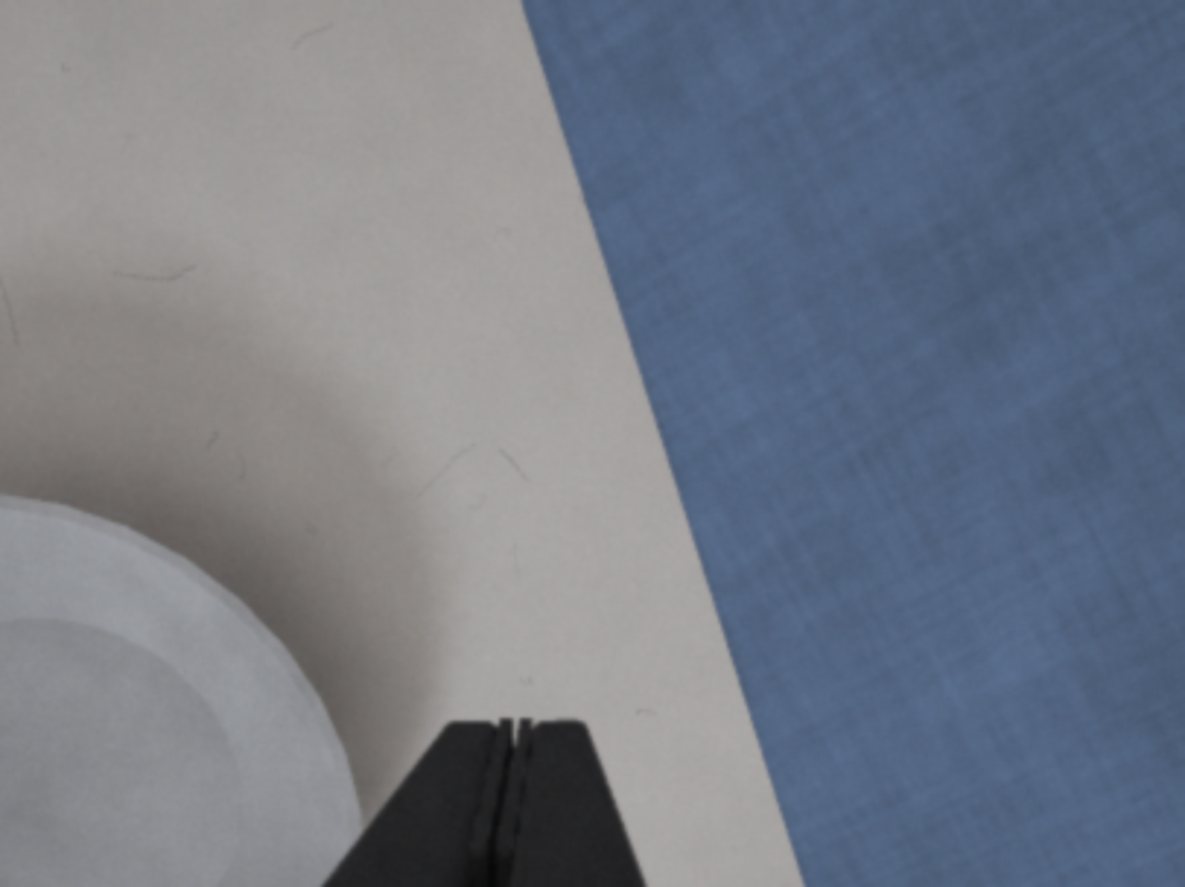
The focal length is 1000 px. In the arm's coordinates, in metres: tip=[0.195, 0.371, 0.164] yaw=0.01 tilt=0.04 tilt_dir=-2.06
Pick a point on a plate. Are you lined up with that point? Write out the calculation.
Plate: at (4, 780)
Where the gripper would land: (562, 540)
Gap right in the picture ≈ -0.139 m
Gap up in the picture ≈ -0.059 m
Picture right, in the arm's axes = (cos(yaw), sin(yaw)) = (cos(0.01), sin(0.01)) = (1.000, 0.010)
Picture up, in the arm's axes = (-sin(yaw), cos(yaw)) = (-0.010, 1.000)
Move = gap right * picture right + gap up * picture up = -0.139 * (1.000, 0.010) + (-0.059) * (-0.010, 1.000) = (-0.138, -0.060) m
Goal = tip + move = (0.195, 0.371) + (-0.138, -0.060) = (0.057, 0.311) m
Length of the move = sqrt((-0.138)^2 + (-0.060)^2) = 0.150 m
Lined up (within 0.02 m)? 0.150 >= 0.02, so no
